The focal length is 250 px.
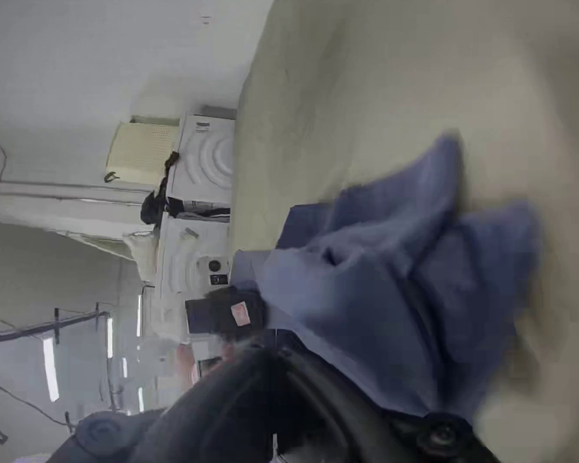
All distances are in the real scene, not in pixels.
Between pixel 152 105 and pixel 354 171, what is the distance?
1684mm

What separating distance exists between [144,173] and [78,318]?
331.5 cm

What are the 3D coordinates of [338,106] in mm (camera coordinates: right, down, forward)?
(42, -106, 189)

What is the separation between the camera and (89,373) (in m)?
2.611

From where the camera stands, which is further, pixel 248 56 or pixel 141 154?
pixel 141 154

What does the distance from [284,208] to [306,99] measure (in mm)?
138

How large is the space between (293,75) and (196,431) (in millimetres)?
380

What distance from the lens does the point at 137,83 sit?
1.106 metres

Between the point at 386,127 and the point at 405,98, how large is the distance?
0.071ft

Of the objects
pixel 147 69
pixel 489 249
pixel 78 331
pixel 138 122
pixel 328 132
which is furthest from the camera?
pixel 78 331

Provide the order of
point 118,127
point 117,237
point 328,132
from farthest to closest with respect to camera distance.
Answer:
point 117,237 > point 118,127 > point 328,132

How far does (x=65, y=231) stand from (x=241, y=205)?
2893 mm

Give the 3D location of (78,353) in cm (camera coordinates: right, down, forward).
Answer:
(-333.7, 198.8, 263.1)

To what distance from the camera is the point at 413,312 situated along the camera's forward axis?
3.44 inches

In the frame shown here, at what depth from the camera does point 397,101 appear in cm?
12.2

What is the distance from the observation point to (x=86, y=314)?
2855mm

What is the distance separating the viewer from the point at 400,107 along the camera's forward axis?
0.120 m

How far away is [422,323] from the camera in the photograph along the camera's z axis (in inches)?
3.36

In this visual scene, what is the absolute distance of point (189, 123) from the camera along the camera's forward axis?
1.268 meters

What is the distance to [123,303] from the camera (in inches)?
126.00

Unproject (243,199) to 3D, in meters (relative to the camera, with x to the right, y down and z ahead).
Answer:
(-0.135, -0.093, 0.714)

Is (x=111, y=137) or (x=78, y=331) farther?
(x=78, y=331)
